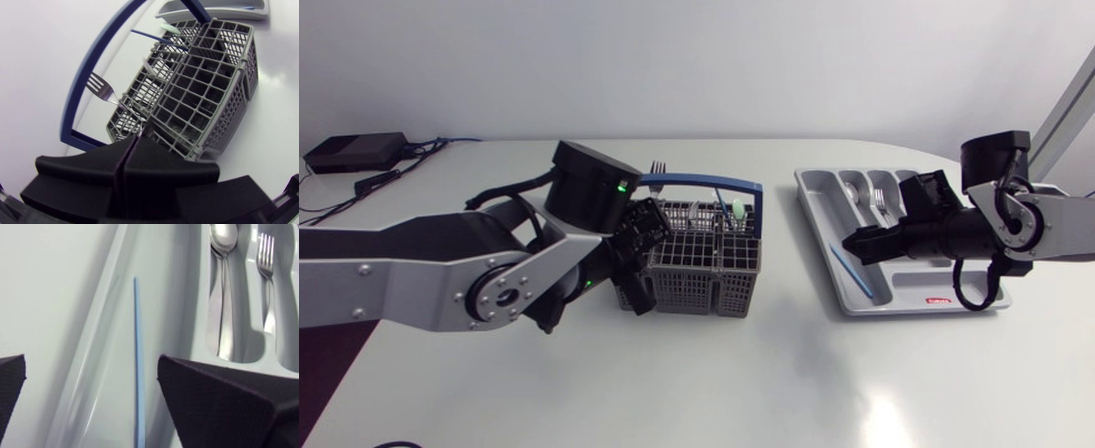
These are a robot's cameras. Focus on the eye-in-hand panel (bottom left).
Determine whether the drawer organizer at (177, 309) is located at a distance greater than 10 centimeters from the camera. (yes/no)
yes
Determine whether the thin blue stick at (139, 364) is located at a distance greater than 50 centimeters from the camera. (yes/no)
no
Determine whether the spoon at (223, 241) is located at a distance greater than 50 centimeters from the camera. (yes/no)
no
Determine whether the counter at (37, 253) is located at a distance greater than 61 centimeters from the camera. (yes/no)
no
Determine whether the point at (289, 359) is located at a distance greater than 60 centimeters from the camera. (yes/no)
no
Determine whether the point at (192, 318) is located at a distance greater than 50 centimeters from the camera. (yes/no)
no
